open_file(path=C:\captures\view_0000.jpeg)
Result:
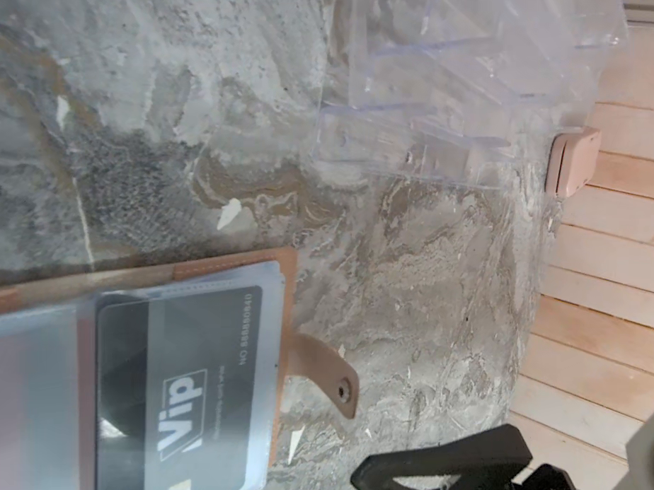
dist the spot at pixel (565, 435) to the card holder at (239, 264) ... 0.73 m
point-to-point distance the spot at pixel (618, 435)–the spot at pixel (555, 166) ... 0.45 m
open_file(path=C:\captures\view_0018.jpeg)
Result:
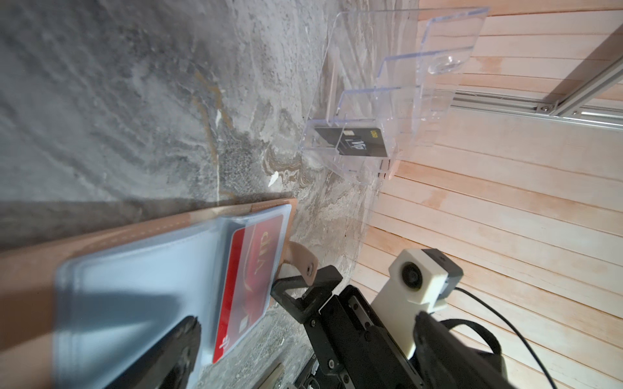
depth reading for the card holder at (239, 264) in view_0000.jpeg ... 0.20 m
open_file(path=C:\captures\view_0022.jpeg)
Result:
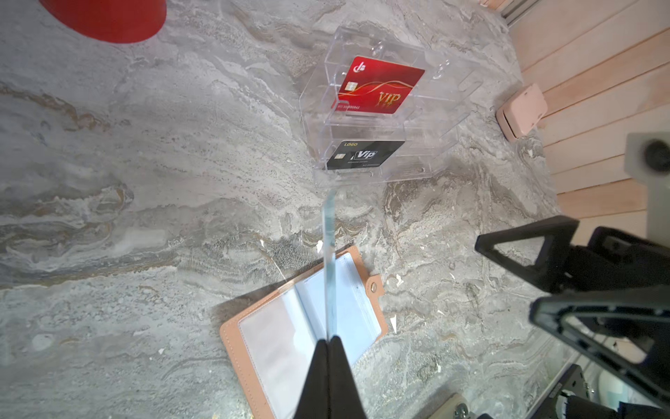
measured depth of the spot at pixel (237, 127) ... 0.24 m
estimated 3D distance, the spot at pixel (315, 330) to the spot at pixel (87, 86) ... 0.27 m
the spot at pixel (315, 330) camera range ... 0.23 m
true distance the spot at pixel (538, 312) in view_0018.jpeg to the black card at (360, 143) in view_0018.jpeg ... 0.79 m
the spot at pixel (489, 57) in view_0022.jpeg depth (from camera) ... 0.50 m
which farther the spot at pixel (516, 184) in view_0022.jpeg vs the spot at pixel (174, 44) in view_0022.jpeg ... the spot at pixel (516, 184) in view_0022.jpeg
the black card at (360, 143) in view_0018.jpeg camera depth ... 0.20 m
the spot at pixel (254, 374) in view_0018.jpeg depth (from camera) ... 0.23 m
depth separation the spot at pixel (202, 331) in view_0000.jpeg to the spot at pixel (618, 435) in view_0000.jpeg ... 0.48 m
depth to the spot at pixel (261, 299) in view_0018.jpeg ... 0.18 m
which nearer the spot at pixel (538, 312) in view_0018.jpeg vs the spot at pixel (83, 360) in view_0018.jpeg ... the spot at pixel (83, 360) in view_0018.jpeg
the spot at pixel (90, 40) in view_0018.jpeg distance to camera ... 0.06 m
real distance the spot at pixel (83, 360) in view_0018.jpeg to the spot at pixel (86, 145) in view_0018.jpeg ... 0.07 m
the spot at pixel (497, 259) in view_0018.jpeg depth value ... 0.64 m
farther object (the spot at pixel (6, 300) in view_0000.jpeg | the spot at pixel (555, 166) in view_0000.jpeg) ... the spot at pixel (555, 166) in view_0000.jpeg
